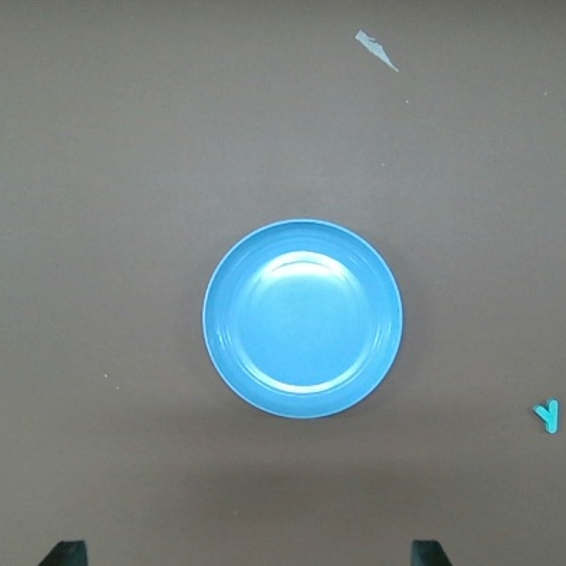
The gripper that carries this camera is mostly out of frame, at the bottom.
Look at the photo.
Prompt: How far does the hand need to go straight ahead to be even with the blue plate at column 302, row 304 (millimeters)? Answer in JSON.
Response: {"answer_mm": 403}

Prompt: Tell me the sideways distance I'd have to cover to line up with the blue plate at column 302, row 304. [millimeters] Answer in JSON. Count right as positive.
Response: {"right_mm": 26}

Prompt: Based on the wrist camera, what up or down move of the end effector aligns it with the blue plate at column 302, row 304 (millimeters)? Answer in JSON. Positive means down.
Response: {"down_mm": -69}

